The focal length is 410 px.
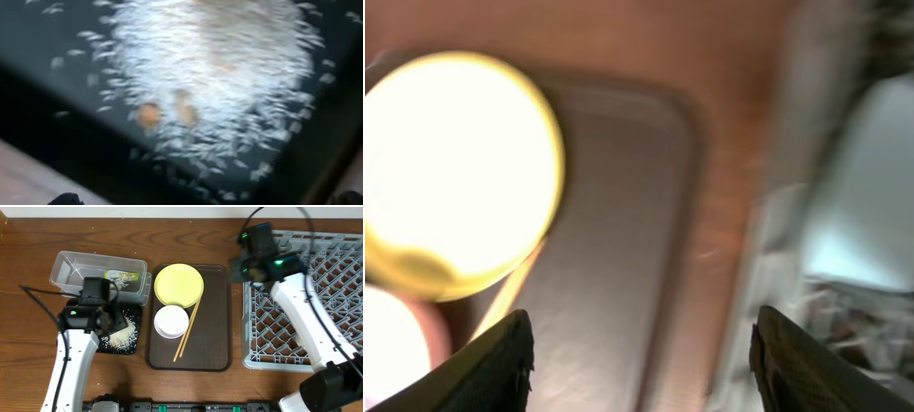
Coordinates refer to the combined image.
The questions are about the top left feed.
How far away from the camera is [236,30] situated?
0.221 m

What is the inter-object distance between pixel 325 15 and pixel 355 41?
2.3 cm

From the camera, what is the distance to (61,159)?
221mm

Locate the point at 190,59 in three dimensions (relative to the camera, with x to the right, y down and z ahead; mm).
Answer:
(5, -24, 228)

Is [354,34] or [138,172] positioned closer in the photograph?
[354,34]

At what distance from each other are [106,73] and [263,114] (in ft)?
0.308

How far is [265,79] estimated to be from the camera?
0.759 ft

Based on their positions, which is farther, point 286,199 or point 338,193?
point 338,193

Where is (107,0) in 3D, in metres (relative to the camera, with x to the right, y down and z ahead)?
(-0.041, -0.057, 0.227)

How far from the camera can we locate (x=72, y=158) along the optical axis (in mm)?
227

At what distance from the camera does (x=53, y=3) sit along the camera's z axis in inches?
9.01

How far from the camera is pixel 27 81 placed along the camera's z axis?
24.2cm

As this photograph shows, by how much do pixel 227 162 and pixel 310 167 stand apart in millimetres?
48

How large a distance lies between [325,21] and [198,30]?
0.072 meters

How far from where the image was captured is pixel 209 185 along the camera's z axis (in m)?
0.252

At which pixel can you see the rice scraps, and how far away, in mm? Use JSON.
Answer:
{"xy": [215, 30], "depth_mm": 222}

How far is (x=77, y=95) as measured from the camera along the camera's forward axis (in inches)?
9.51
